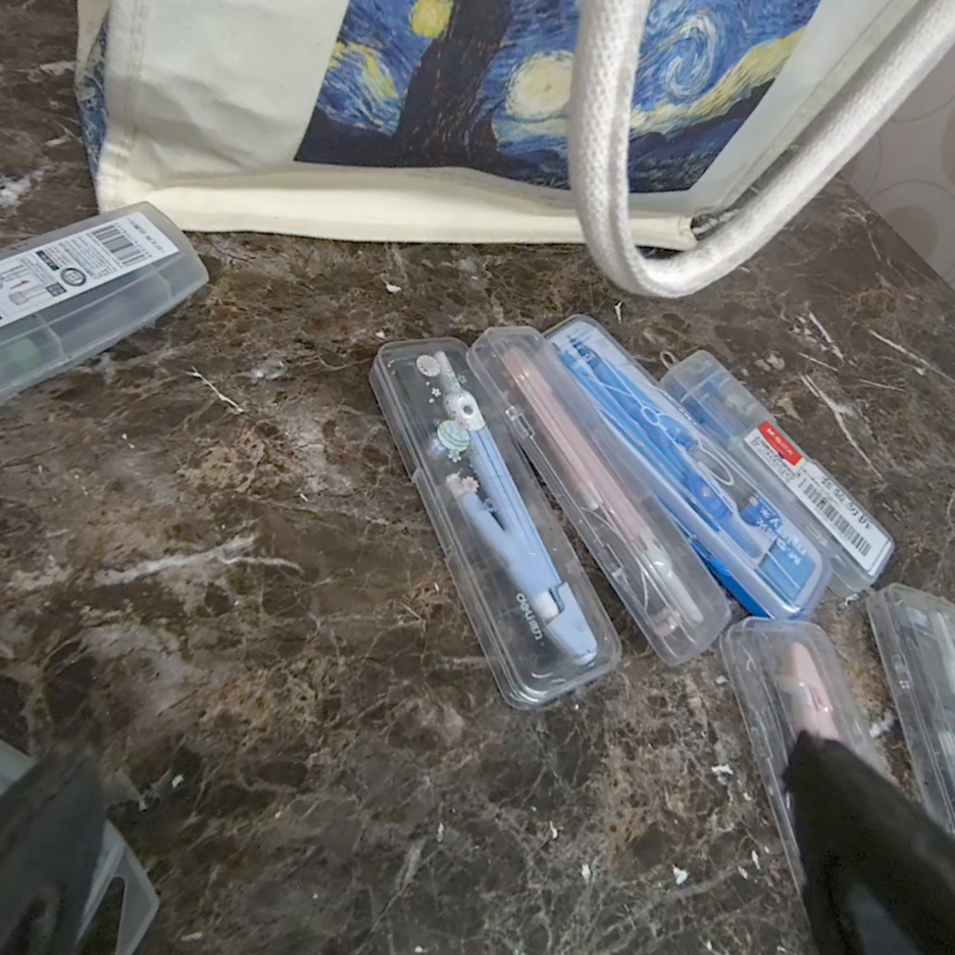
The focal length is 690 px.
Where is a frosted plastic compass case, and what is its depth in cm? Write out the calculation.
Pixel: (543, 624)
Opposite edges: (420, 341), (570, 691)
Apparent span = sqrt((570 - 420)^2 + (691 - 341)^2) = 381 px
True span: about 13.6 cm
Distance from the camera = focal length * true span / apparent span = 690 * 13.6 / 381 = 24.6 cm
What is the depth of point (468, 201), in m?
0.329
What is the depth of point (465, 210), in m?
0.338
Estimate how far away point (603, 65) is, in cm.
17.5
